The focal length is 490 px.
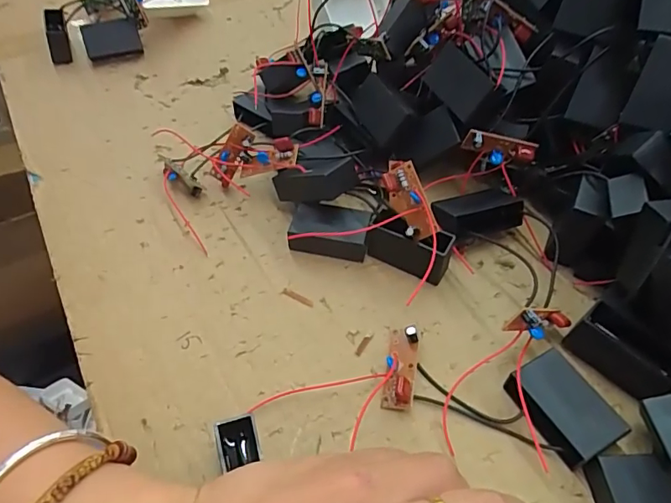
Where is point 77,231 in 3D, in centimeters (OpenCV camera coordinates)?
(-17.0, -1.3, 32.1)

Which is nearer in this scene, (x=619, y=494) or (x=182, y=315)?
(x=619, y=494)

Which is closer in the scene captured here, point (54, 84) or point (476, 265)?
point (476, 265)

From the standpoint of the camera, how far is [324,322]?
0.281m

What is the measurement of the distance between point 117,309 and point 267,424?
115 millimetres

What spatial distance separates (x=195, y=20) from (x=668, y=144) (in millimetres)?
438

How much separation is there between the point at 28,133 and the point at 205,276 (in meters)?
0.217

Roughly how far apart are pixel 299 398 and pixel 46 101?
352 millimetres

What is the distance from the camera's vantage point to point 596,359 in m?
0.255

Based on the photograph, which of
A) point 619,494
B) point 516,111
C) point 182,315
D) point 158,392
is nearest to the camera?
point 619,494

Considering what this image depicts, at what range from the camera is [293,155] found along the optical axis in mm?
316

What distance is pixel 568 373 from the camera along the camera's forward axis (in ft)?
0.787

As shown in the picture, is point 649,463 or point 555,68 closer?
point 649,463

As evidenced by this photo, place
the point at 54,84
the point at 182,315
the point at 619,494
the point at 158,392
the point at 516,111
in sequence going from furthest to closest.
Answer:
1. the point at 54,84
2. the point at 516,111
3. the point at 182,315
4. the point at 158,392
5. the point at 619,494

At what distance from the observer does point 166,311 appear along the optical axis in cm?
28.2

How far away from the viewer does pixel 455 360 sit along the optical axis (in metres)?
0.264

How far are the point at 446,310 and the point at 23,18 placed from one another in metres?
0.534

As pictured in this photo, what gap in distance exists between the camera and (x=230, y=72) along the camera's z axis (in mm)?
441

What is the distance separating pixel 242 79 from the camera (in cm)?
44.4

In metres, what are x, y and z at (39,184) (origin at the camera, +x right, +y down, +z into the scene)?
(-0.214, -0.048, 0.352)

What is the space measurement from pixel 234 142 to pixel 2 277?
0.909 metres

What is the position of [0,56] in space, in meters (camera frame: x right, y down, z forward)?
(-0.314, -0.182, 0.454)

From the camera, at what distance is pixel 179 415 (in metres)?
0.244
